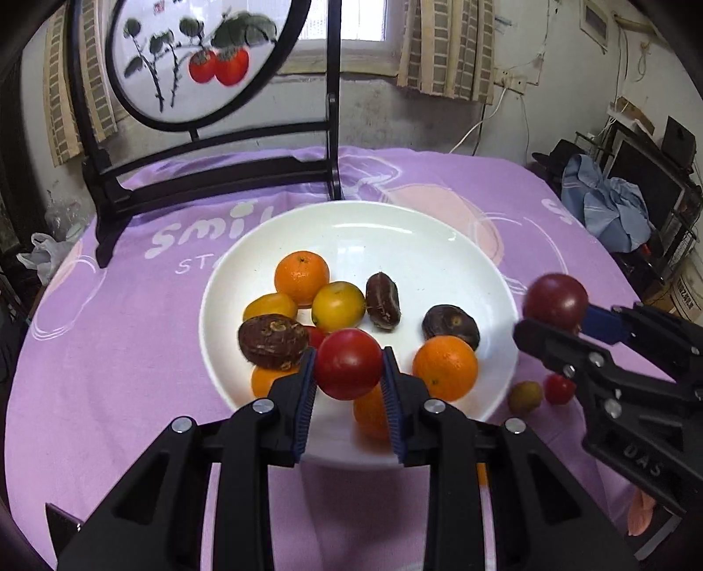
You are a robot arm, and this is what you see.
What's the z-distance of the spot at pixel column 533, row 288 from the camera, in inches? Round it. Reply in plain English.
Close to 4 inches.

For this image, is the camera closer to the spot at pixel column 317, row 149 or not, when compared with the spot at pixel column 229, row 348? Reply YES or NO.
NO

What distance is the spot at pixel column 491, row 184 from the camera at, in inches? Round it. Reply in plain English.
The spot at pixel column 491, row 184 sits about 15 inches away.

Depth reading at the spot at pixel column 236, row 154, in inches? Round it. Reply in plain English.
I'd say 17 inches.

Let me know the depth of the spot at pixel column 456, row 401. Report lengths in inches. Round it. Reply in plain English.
Approximately 7 inches.

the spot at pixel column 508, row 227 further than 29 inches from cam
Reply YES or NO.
NO

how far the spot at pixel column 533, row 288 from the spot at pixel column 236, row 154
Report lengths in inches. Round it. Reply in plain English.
They're about 20 inches apart.

